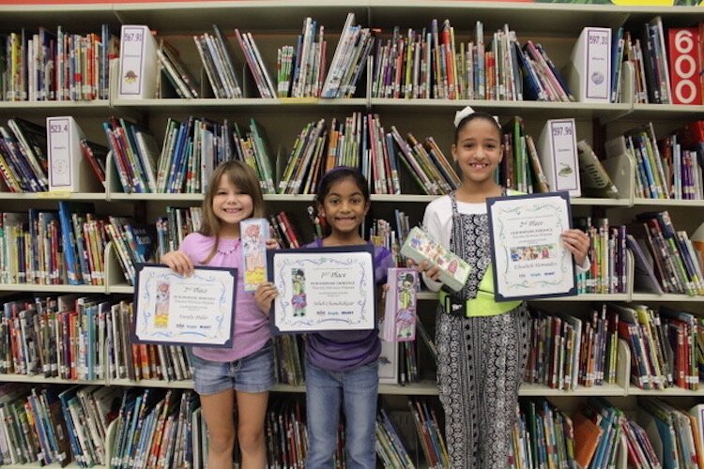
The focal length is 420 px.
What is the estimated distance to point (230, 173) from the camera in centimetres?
166

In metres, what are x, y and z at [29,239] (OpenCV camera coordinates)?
(-1.51, 0.02, 1.96)

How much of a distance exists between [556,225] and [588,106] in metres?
0.71

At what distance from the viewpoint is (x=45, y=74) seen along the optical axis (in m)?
1.96

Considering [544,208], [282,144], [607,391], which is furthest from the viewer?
[282,144]

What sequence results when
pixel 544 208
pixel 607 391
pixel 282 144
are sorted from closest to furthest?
1. pixel 544 208
2. pixel 607 391
3. pixel 282 144

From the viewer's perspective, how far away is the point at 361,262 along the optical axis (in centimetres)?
153

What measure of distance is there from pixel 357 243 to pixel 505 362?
0.71 m

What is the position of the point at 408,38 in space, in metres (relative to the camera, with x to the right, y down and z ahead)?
(0.25, -0.88, 1.87)

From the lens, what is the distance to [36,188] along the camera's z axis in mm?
1965

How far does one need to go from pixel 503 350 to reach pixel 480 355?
0.09 meters

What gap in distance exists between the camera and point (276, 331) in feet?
5.04

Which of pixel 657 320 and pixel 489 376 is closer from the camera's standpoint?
pixel 489 376

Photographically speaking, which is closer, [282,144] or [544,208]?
[544,208]

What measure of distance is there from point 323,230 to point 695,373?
1.79m

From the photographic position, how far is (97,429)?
6.50 feet

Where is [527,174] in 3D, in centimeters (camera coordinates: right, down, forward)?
(79, -27, 188)

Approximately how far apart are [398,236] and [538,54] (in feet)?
3.42

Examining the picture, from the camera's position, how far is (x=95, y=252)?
1.94 m

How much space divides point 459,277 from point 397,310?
254 mm

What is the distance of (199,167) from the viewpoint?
6.28ft

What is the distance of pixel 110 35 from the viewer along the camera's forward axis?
1.97 meters
